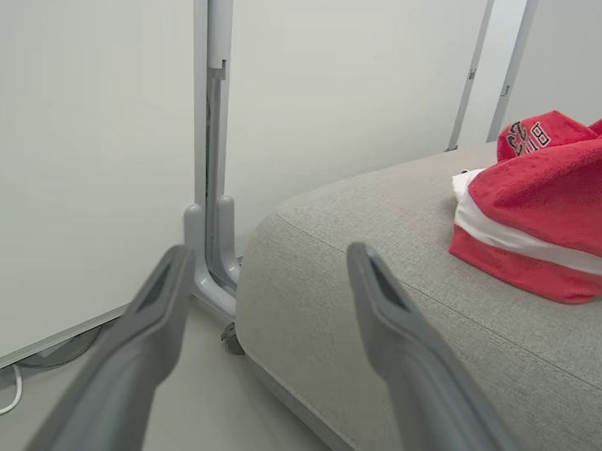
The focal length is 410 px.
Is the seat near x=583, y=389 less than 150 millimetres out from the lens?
no
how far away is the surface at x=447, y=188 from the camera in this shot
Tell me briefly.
I'd estimate 590 millimetres.
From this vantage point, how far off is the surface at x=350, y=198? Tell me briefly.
Close to 563 millimetres.
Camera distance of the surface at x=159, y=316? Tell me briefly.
It's about 79 millimetres away.
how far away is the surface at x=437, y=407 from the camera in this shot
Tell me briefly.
57 millimetres or so.
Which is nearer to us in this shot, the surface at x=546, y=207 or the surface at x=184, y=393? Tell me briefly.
The surface at x=546, y=207, it seems.
